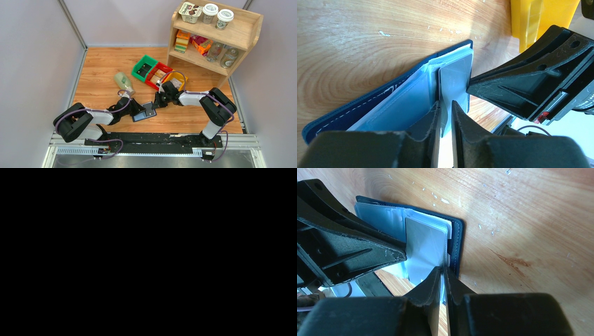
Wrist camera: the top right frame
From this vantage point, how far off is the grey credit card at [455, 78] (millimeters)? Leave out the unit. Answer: 159
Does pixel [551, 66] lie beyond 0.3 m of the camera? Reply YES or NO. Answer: NO.
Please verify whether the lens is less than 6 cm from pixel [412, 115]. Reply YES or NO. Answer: NO.
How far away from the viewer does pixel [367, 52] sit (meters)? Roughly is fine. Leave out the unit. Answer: 0.09
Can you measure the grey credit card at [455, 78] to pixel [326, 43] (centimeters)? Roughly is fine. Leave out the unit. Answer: 11
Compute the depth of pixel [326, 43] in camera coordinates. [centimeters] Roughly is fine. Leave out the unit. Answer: 7
